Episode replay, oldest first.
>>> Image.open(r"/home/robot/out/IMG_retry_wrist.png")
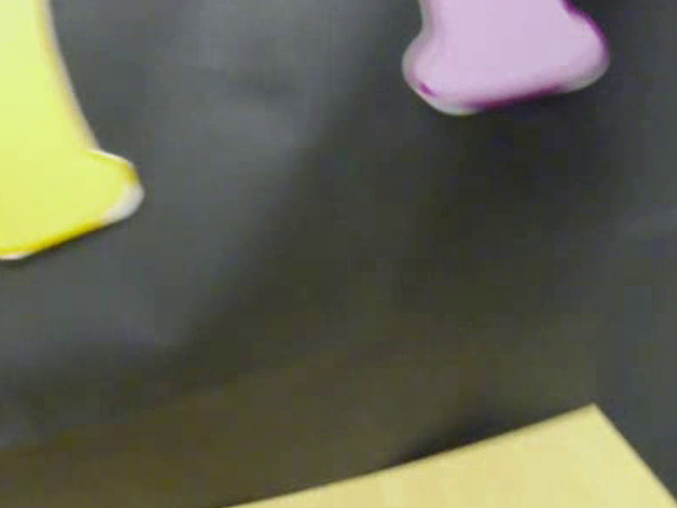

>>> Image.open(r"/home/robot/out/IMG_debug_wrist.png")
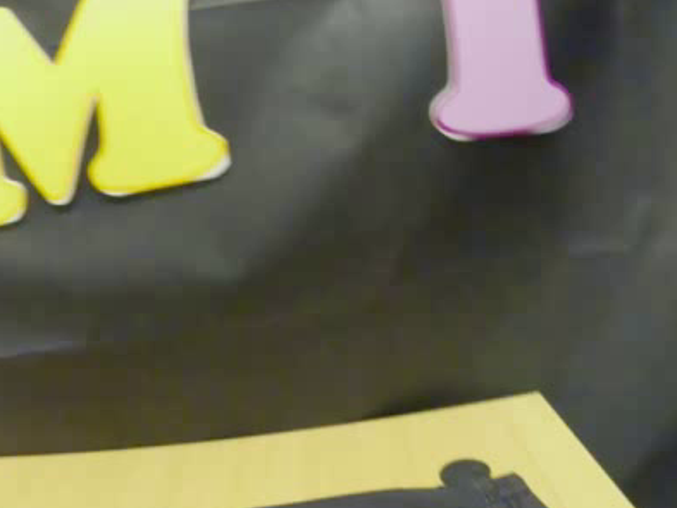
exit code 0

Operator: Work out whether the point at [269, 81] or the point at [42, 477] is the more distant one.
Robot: the point at [42, 477]
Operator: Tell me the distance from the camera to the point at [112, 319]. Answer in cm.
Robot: 56.8 cm
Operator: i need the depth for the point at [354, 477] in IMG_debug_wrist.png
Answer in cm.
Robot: 53.8 cm
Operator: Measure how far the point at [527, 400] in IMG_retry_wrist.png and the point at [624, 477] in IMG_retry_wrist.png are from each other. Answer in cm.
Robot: 12.8 cm
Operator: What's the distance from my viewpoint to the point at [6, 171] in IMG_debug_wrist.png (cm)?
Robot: 52.4 cm
